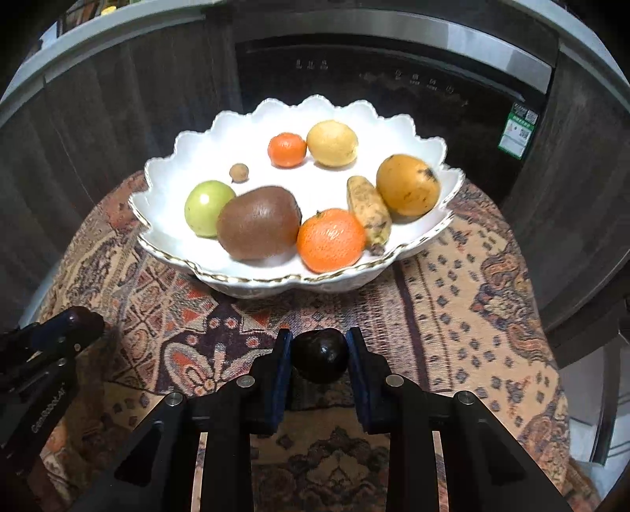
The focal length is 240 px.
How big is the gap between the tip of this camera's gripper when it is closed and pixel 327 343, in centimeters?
2.2

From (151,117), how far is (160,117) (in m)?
0.02

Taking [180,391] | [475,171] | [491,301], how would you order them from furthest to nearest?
[475,171] > [491,301] > [180,391]

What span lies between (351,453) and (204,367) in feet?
0.36

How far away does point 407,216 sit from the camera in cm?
17.6

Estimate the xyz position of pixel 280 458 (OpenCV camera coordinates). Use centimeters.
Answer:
(-2.3, 11.1, 11.2)

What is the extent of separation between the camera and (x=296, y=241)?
17.0 centimetres

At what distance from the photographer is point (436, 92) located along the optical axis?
0.868 ft

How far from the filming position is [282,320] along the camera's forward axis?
0.550 ft

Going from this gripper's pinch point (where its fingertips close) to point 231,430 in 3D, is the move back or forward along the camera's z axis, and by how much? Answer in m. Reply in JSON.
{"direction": "back", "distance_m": 0.075}

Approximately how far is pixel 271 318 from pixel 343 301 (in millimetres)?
53

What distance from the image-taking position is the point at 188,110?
1.318 feet

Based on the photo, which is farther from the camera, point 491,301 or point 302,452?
point 491,301

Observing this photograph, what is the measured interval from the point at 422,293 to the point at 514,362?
10.0 cm

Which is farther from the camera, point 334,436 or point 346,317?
point 346,317

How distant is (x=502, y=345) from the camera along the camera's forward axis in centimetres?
14.4

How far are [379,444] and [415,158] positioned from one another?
19.8 cm

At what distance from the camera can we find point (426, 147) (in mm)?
204

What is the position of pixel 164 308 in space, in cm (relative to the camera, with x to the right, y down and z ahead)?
(-12.5, 3.0, 16.8)

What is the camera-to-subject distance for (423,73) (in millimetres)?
251

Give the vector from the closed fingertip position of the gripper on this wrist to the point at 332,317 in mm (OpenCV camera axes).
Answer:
(9, -4, 39)

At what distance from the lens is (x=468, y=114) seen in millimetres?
261

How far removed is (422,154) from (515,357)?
0.20 meters

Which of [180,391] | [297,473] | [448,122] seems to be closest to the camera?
[297,473]

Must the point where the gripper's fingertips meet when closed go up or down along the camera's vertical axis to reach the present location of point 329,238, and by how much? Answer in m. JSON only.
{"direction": "up", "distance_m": 0.057}

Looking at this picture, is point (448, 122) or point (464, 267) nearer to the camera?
point (464, 267)

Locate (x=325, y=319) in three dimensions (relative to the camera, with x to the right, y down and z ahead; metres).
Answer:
(0.005, 0.034, 0.167)
